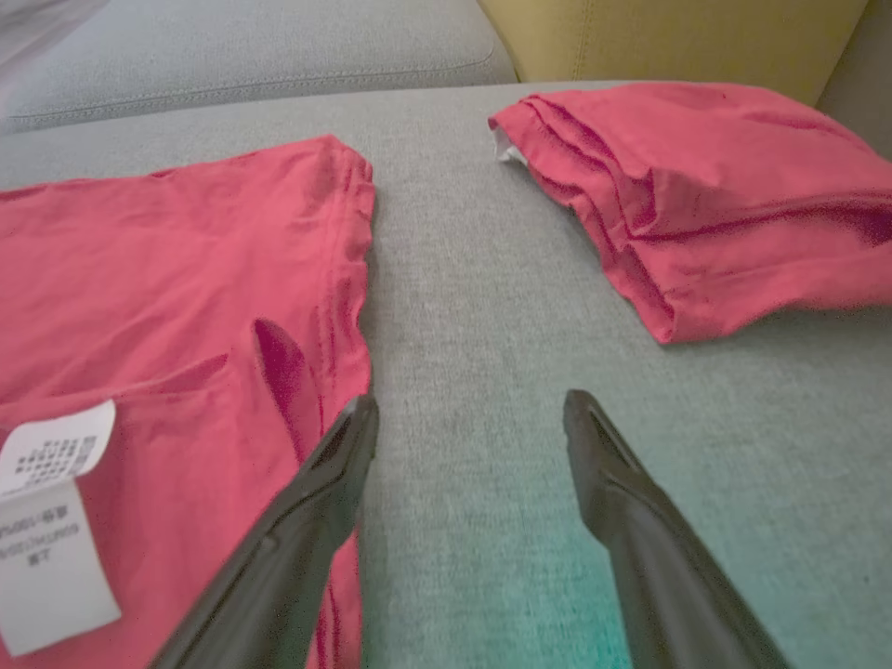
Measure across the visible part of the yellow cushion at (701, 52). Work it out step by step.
Physical size ≈ 33.0 cm
Endpoints: (508, 52), (842, 52)
Apparent size = 842 - 508 = 334 px
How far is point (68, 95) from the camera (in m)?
0.419
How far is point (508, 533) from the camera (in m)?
0.118
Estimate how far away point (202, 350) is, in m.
0.142
